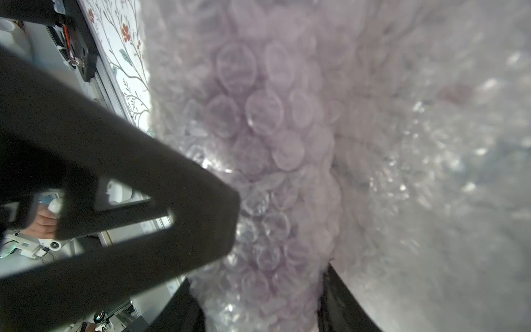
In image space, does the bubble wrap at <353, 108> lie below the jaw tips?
no
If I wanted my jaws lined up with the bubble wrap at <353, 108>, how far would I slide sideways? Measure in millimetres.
right by 38
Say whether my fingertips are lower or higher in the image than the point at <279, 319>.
higher
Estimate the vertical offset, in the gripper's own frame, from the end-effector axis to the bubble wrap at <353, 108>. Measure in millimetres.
up by 71
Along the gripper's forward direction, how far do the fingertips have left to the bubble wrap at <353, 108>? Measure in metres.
0.02
